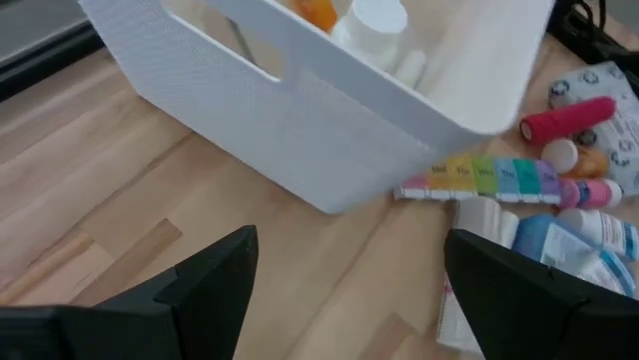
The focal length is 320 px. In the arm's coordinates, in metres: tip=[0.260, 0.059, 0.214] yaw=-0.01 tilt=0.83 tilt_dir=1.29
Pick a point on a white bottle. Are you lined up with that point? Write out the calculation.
White bottle: pixel (613, 235)
Going straight down, the gripper lands at: (268, 299)
Offset right in the picture ≈ 0.398 m
Offset up in the picture ≈ 0.077 m
Picture right, in the arm's axes = (cos(yaw), sin(yaw)) = (cos(-0.01), sin(-0.01)) = (1.000, -0.010)
Picture up, in the arm's axes = (-sin(yaw), cos(yaw)) = (0.010, 1.000)
Move = offset right · picture right + offset up · picture up = 0.398 · (1.000, -0.010) + 0.077 · (0.010, 1.000) = (0.399, 0.073) m
Goal = tip + move = (0.260, 0.059) + (0.399, 0.073) = (0.659, 0.132) m
Length of the move = √(0.399² + 0.073²) = 0.406 m
Lined up (within 0.02 m)? 0.406 ≥ 0.02, so no
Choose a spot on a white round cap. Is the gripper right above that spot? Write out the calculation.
White round cap: pixel (560, 153)
Going straight down, the gripper lands at: (268, 299)
Offset right in the picture ≈ 0.362 m
Offset up in the picture ≈ 0.186 m
Picture right, in the arm's axes = (cos(yaw), sin(yaw)) = (cos(-0.01), sin(-0.01)) = (1.000, -0.010)
Picture up, in the arm's axes = (-sin(yaw), cos(yaw)) = (0.010, 1.000)
Move = offset right · picture right + offset up · picture up = 0.362 · (1.000, -0.010) + 0.186 · (0.010, 1.000) = (0.364, 0.182) m
Goal = tip + move = (0.260, 0.059) + (0.364, 0.182) = (0.624, 0.241) m
Length of the move = √(0.364² + 0.182²) = 0.407 m
Lined up (within 0.02 m)? 0.407 ≥ 0.02, so no
